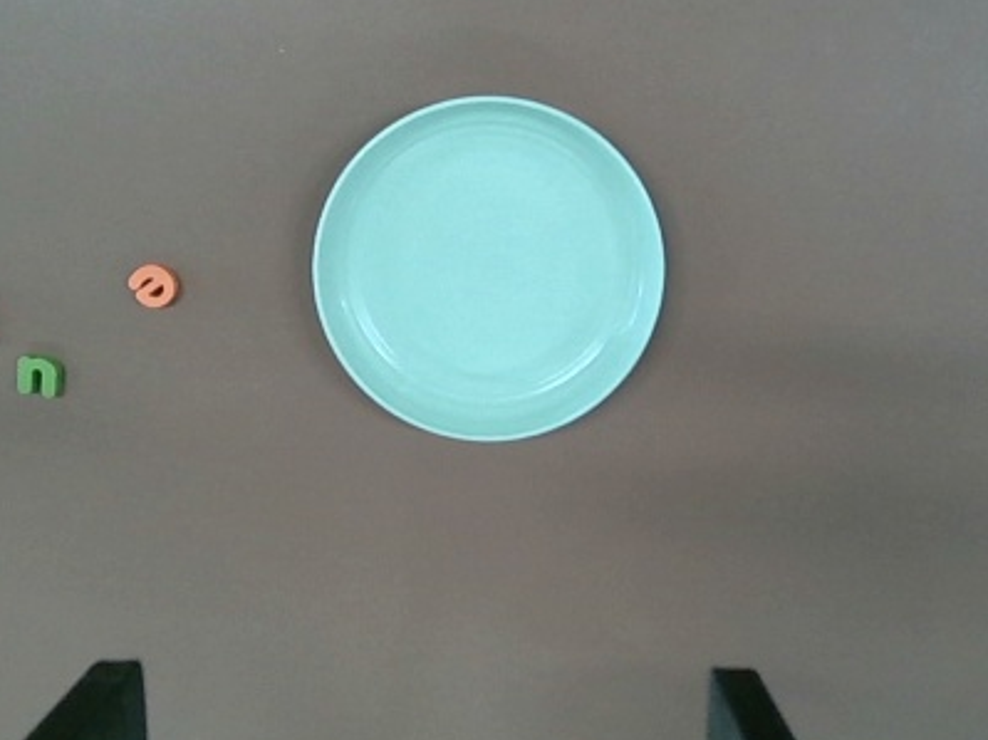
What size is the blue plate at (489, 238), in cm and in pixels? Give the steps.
Actual span ~ 19.8 cm
Edges: (313, 268), (662, 268)
Span in pixels = 662 - 313 = 349 px
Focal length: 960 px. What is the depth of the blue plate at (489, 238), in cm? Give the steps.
Depth = focal length * actual span / span in pixels = 960 * 19.8 / 349 = 54.5 cm
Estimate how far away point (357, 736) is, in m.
0.648
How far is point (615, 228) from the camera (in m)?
0.551
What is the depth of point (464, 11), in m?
0.531
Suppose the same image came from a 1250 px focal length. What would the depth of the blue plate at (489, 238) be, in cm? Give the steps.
Depth = focal length * actual span / span in pixels = 1250 * 19.8 / 349 = 70.9 cm
